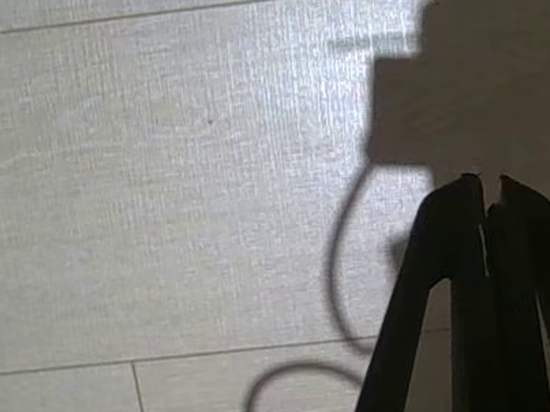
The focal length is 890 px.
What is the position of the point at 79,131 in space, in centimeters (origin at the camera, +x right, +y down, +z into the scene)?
(-10.7, -4.1, 52.3)

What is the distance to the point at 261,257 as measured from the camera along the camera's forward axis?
520 millimetres

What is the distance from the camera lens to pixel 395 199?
499 mm

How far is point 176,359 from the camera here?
54.2 centimetres

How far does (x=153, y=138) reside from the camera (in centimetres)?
51.6

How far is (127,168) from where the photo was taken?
1.715ft

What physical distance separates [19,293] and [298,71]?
8.36 inches

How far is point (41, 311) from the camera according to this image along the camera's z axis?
54.9 centimetres

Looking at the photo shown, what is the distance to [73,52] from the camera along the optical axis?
0.515 m

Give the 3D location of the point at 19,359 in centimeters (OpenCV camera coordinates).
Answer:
(-15.1, 9.3, 55.9)

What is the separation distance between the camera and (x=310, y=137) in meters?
0.501

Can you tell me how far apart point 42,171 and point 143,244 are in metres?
0.070

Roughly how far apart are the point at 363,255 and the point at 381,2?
0.142 m

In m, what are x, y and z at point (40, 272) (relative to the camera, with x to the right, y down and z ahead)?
(-0.135, 0.039, 0.545)

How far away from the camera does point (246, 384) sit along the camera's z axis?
53.7 centimetres
